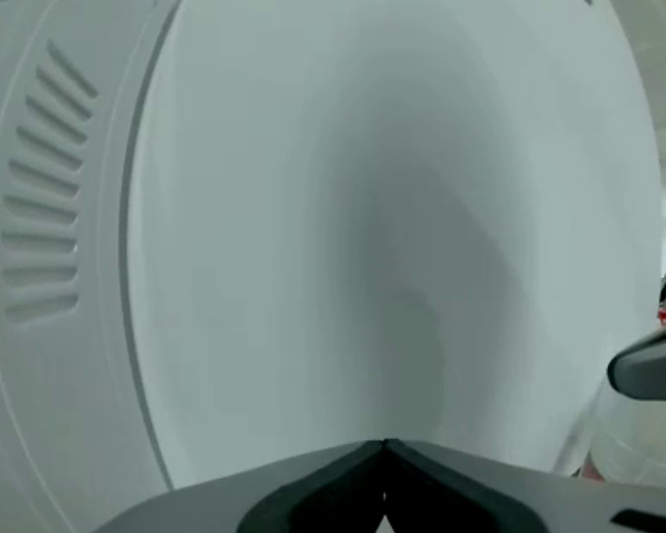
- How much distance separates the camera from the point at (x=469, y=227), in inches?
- About 8.5 inches
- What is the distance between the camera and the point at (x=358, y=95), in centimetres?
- About 19.4 centimetres
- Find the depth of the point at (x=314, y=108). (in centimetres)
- About 18.6 centimetres
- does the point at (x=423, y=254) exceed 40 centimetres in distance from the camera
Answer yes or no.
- No
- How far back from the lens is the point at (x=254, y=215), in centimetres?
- About 17.7 centimetres
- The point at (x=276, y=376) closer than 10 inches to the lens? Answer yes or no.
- Yes
